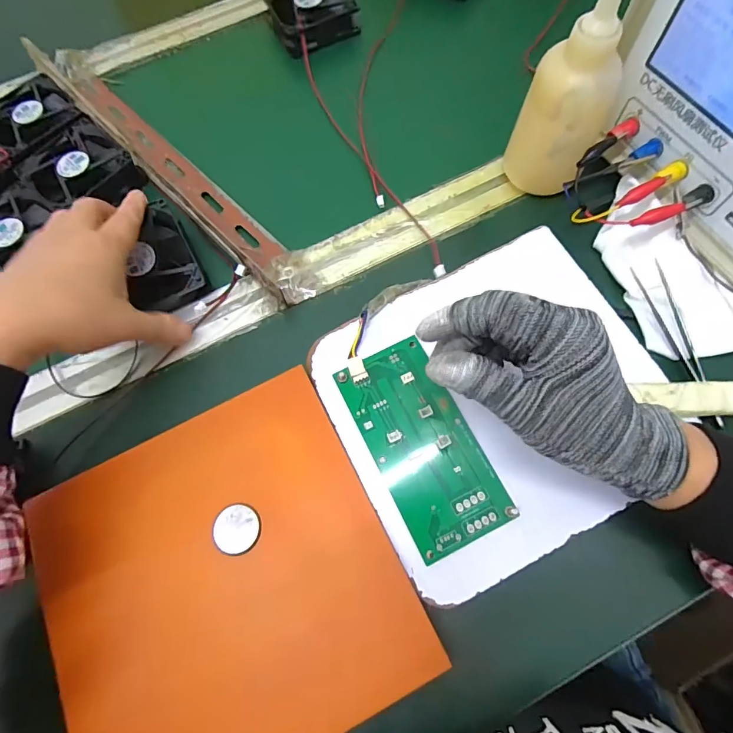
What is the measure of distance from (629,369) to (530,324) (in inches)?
5.25

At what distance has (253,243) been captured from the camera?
363mm

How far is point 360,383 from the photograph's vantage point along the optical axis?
0.295 m

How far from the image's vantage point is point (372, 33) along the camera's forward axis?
0.485 m

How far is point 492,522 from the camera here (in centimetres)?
26.5

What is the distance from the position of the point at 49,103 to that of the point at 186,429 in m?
0.376

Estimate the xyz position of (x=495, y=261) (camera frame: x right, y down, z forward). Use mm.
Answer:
(97, -79, 326)

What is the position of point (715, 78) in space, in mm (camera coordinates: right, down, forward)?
(216, -178, 267)

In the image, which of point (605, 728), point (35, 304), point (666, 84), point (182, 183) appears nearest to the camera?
point (605, 728)

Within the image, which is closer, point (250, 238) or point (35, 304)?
point (35, 304)

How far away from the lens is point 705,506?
0.259m

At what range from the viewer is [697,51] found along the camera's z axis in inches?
10.59

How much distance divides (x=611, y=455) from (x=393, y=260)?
0.703 feet

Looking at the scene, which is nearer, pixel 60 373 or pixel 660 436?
pixel 660 436

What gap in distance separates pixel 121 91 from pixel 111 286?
29.6cm

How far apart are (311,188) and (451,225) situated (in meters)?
0.237

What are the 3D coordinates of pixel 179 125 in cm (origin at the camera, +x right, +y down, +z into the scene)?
(-18.8, -24.2, 43.6)

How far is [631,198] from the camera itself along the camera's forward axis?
0.306 m

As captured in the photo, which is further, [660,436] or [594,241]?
[594,241]

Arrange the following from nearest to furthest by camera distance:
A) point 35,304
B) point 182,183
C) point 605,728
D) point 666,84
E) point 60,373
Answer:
point 605,728, point 35,304, point 666,84, point 60,373, point 182,183

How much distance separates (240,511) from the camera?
26.9cm

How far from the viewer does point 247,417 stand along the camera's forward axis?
29.6 centimetres

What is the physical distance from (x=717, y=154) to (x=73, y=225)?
0.425 m
